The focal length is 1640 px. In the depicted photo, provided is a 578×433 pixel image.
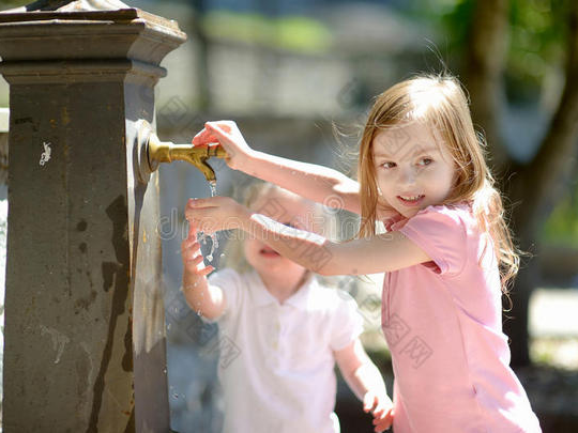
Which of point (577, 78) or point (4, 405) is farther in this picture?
point (577, 78)

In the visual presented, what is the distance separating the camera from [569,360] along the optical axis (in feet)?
37.2

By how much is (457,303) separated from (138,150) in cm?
81

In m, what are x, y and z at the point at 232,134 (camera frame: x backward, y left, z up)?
(-4.02, 0.14, 0.20)

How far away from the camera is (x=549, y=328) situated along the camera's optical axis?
529 inches

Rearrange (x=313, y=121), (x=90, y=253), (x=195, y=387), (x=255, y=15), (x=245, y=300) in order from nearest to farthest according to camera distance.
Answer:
(x=90, y=253)
(x=245, y=300)
(x=195, y=387)
(x=313, y=121)
(x=255, y=15)

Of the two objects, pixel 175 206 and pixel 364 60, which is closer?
pixel 175 206

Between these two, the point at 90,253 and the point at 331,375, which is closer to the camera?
the point at 90,253

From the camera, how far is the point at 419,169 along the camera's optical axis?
385cm

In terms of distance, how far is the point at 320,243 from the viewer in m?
3.77

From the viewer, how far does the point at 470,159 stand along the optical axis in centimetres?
397

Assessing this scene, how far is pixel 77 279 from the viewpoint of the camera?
141 inches

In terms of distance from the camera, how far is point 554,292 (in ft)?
58.2

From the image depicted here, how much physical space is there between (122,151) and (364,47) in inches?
989

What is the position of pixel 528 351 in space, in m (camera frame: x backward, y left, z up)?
(-10.30, -1.50, -0.84)

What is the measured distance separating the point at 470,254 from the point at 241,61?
12150 millimetres

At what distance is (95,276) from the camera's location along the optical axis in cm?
358

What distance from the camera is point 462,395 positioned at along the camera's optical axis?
377cm

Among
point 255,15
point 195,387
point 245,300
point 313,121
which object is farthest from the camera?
point 255,15

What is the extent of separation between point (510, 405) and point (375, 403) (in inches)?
28.8

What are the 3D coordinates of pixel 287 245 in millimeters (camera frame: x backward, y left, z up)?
(-3783, 4, -66)

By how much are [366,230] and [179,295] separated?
8.54 ft

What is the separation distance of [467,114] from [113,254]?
39.6 inches
